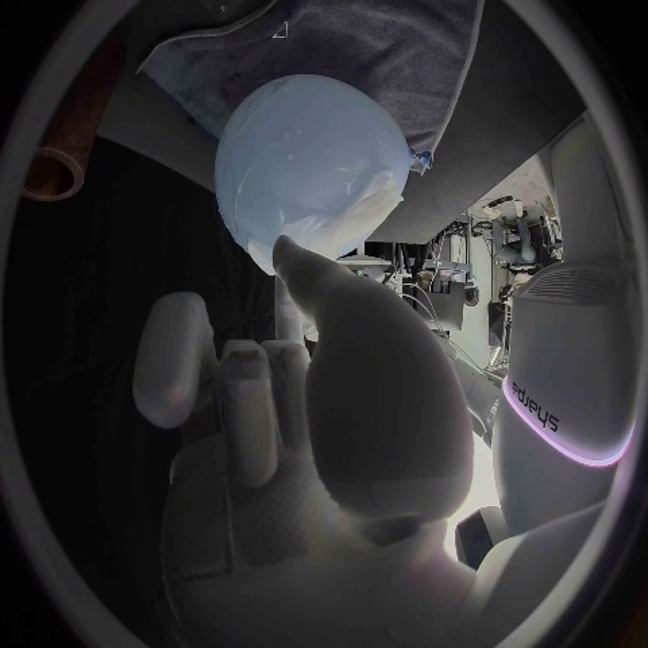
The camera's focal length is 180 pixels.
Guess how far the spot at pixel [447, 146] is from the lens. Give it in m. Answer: Roughly 0.187 m.
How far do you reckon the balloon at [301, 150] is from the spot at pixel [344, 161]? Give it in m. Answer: Approximately 0.033 m.
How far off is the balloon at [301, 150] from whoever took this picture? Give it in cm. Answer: That's 10.4 cm.
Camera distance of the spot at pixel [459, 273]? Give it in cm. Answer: Close to 120.2 cm.
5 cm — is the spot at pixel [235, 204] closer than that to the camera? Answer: no
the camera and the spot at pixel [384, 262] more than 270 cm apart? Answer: no
